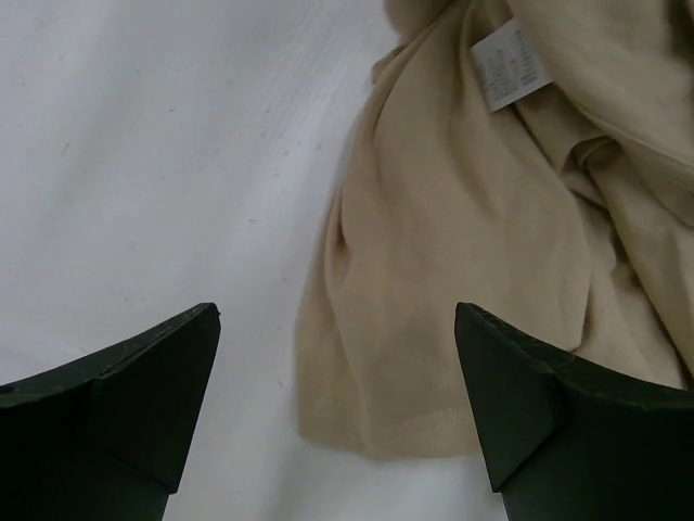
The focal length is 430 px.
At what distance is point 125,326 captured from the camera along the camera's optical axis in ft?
0.832

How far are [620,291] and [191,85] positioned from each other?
0.264 meters

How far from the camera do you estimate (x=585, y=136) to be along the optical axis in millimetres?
179

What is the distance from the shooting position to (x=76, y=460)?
0.074 metres

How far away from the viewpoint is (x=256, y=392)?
231mm

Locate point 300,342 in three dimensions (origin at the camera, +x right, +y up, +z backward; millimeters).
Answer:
(-26, -40, -224)

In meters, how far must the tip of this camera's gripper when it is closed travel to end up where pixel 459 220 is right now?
0.078

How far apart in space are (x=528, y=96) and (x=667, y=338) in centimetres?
12.3

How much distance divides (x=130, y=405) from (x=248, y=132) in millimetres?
195

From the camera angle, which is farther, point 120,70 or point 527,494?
point 120,70

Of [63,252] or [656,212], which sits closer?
[656,212]

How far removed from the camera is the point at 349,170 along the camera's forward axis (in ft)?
0.714

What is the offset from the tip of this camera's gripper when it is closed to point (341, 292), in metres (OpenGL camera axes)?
(0.001, 0.004, -0.056)

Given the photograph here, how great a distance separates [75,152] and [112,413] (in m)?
0.258

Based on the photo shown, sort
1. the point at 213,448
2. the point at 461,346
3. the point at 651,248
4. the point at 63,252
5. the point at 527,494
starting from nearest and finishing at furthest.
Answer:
the point at 527,494
the point at 461,346
the point at 651,248
the point at 213,448
the point at 63,252

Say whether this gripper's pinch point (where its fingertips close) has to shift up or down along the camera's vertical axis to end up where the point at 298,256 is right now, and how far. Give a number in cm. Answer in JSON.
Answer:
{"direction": "up", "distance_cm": 2.2}

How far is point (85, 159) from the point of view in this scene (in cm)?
27.6

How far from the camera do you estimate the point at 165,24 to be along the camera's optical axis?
275 millimetres

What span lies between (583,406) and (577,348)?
4.98 inches

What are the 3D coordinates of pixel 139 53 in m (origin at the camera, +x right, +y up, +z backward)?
(-0.139, 0.140, -0.277)

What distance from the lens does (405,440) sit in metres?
0.196

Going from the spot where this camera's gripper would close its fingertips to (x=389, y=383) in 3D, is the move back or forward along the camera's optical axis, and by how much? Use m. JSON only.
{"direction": "forward", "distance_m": 0.046}

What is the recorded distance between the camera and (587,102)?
165 mm

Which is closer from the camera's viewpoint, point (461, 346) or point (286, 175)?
point (461, 346)

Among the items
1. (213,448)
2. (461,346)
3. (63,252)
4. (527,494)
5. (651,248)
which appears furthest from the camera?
(63,252)

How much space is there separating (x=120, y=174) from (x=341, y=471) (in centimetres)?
22.2

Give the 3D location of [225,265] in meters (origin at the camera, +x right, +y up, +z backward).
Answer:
(-0.072, 0.001, -0.245)
